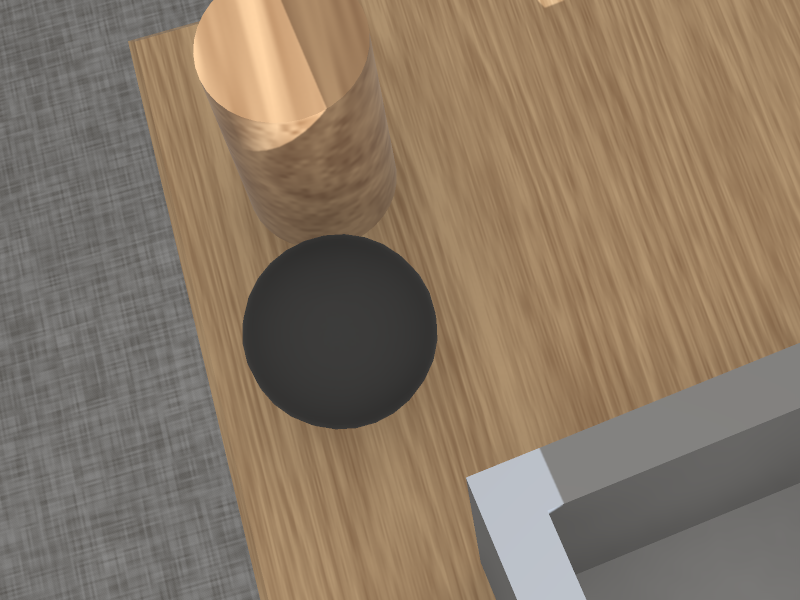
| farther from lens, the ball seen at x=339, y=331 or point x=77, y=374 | point x=77, y=374 |
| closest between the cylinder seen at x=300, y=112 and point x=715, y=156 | the cylinder seen at x=300, y=112 |
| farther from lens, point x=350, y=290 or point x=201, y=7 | point x=201, y=7 |
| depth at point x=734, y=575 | 335 mm |
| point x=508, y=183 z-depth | 376 mm |
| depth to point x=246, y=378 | 363 mm |
